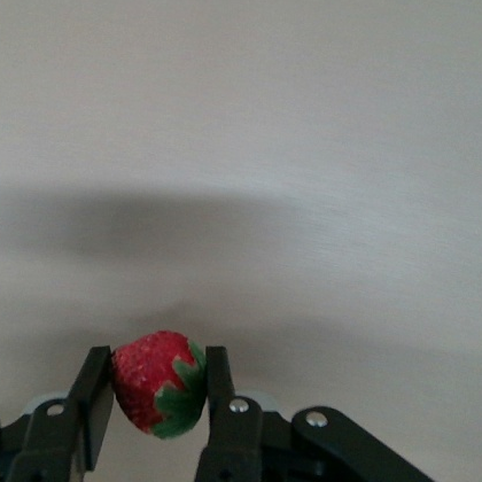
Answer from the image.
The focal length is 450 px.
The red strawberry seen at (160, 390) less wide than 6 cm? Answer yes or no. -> Yes.
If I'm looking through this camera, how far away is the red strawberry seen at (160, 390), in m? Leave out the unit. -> 0.131
